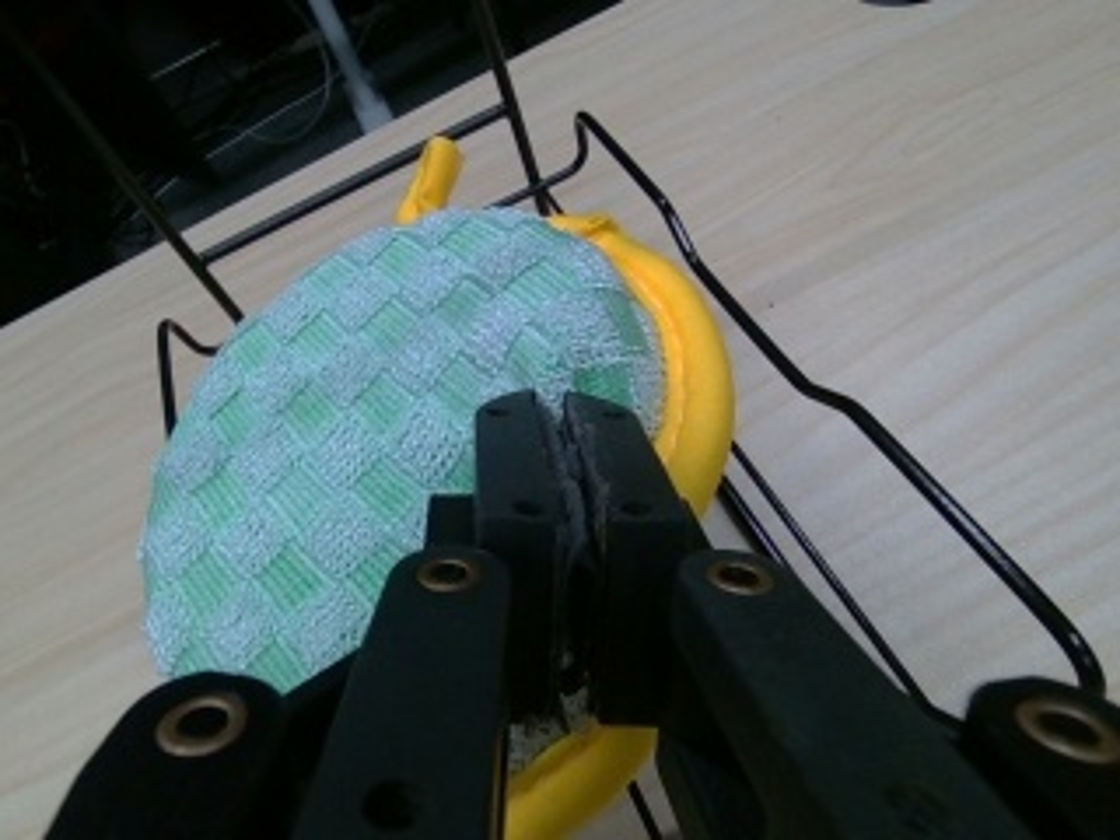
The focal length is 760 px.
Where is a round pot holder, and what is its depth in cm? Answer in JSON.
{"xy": [474, 306], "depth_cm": 13.1}
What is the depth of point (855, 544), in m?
0.183
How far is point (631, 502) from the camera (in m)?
0.082
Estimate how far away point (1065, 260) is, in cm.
20.8
